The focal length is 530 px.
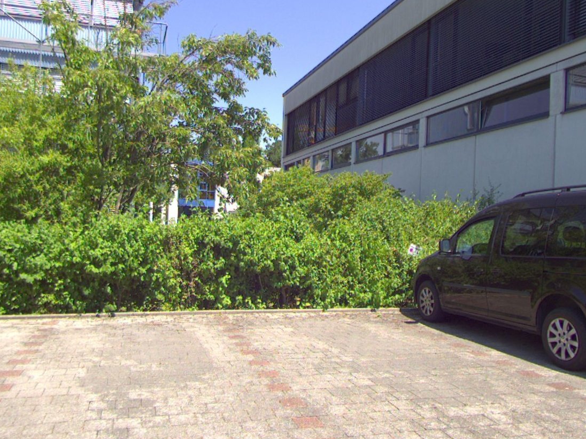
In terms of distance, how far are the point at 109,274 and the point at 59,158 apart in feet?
7.14

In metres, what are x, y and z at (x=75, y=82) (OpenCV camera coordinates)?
(-3.70, -2.23, 8.67)

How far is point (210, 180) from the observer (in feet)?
35.4

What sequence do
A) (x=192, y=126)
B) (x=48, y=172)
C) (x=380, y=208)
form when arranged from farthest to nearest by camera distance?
1. (x=380, y=208)
2. (x=192, y=126)
3. (x=48, y=172)

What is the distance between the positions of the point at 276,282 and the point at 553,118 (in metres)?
7.68

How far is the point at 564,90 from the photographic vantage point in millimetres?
12303

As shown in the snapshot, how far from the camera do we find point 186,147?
10.5 m

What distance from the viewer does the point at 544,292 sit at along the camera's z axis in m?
6.04

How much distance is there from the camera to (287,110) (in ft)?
110

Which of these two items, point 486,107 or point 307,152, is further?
point 307,152

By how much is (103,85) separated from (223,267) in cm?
330

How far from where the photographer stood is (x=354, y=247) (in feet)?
30.6

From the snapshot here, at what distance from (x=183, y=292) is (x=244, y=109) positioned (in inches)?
197

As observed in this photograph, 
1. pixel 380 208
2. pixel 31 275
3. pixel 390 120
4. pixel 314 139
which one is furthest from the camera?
pixel 314 139

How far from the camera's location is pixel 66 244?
24.5ft

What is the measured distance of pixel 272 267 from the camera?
854 centimetres

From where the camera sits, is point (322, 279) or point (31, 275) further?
point (322, 279)

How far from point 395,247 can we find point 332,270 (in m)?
1.30

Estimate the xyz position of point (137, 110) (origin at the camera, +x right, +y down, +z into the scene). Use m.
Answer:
(-2.55, -1.72, 8.43)

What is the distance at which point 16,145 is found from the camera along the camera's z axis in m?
8.06

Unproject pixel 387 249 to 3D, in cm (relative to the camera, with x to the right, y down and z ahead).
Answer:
(167, 51, 953)

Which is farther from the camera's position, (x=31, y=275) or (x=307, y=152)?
(x=307, y=152)

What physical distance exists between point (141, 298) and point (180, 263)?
3.05 feet
